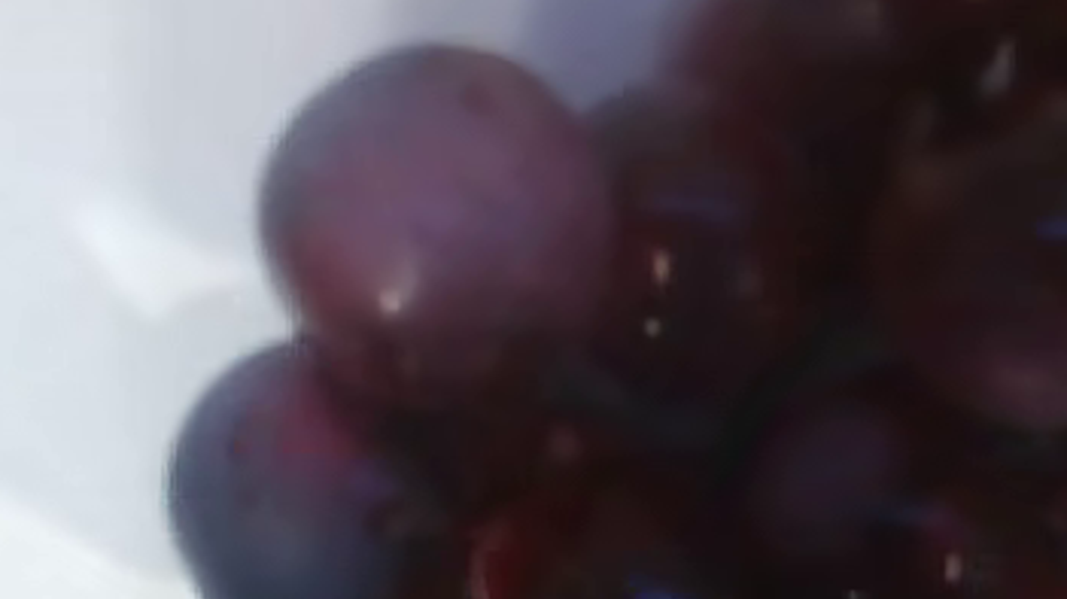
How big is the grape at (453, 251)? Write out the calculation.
Actual span ≈ 1.7 cm
Edge pixels: (362, 69), (519, 384)
Span in the image = √((519 − 362)² + (384 − 69)²) = 352 px
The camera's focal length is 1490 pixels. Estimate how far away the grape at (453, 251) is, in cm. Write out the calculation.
Distance = focal length × actual span / span in the image = 1490 × 1.7 / 352 = 7.2 cm
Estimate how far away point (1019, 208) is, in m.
0.074
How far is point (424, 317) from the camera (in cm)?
7.0
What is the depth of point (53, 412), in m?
0.129
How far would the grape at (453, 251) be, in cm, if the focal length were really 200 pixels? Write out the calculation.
Distance = focal length × actual span / span in the image = 200 × 1.7 / 352 = 1.0 cm
